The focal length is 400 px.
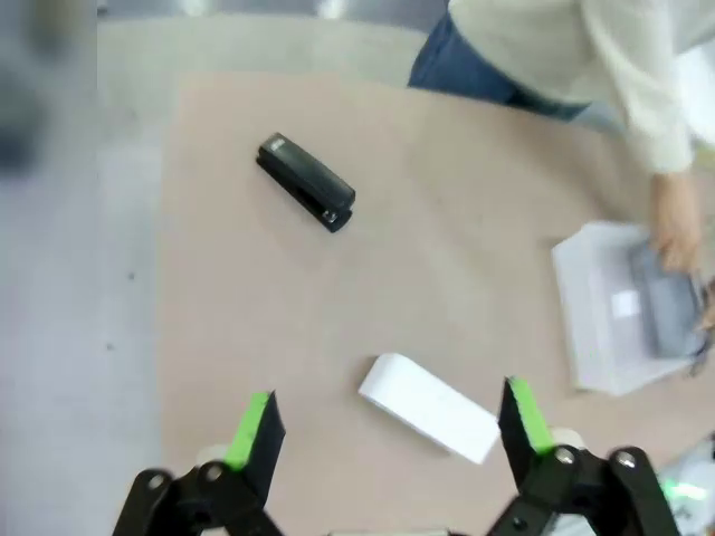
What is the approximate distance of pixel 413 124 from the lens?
492 millimetres

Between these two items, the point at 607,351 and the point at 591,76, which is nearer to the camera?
the point at 607,351

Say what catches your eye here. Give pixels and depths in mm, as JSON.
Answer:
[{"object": "white block", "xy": [430, 408], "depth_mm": 346}, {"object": "stapler", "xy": [307, 182], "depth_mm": 388}]

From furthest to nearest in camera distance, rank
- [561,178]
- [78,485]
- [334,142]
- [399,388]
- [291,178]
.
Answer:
[78,485]
[561,178]
[334,142]
[291,178]
[399,388]

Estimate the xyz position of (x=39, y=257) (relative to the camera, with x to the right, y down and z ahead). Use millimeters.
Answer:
(-1051, -102, 1002)

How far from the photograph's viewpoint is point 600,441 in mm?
475

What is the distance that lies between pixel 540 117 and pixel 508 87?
0.269ft

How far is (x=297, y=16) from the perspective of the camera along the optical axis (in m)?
1.43

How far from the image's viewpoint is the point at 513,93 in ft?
2.02

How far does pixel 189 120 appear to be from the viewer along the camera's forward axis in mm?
412

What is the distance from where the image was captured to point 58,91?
3.638 ft

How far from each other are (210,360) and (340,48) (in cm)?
149.9

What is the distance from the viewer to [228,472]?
92mm

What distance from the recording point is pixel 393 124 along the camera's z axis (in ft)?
1.59

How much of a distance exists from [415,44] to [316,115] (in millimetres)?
1438

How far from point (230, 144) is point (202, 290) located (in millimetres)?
170

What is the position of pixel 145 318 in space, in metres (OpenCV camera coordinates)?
(-0.650, 0.089, 1.073)
